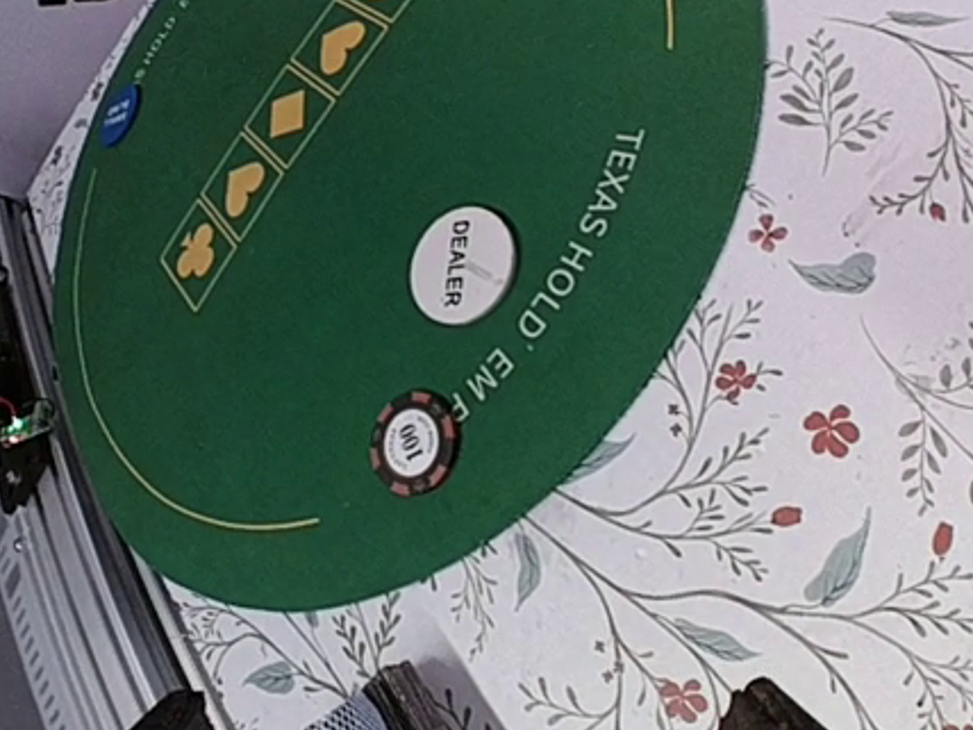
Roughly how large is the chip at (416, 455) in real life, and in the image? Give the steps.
True size ≈ 3.9 cm
Edges: (416, 392), (416, 494)
Apparent size = 494 - 392 = 102 px
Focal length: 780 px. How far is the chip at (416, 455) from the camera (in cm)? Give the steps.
Depth = focal length · true size / apparent size = 780 · 3.9 / 102 = 29.8 cm
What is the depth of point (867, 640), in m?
0.19
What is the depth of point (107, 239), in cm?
47.1
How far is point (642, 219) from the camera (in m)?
0.27
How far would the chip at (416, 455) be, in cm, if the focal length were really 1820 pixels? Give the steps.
Depth = focal length · true size / apparent size = 1820 · 3.9 / 102 = 69.6 cm
